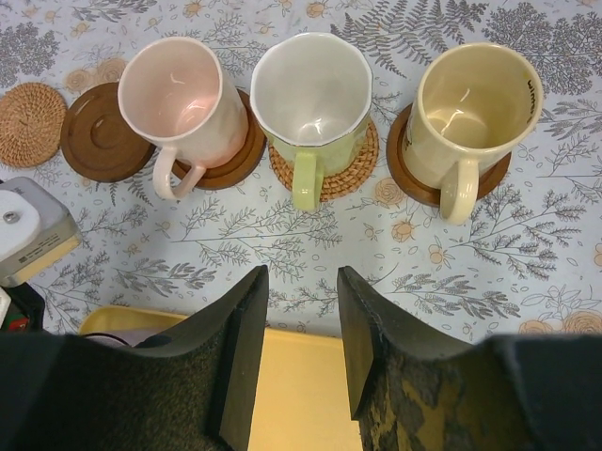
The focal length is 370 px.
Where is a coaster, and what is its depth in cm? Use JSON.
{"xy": [32, 108], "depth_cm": 41.0}
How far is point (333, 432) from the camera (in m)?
0.32
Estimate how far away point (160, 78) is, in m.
0.32
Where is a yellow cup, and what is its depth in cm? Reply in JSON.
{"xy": [312, 80], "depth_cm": 29.4}
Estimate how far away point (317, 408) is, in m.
0.32
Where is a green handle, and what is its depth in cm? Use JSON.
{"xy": [308, 176], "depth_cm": 24.9}
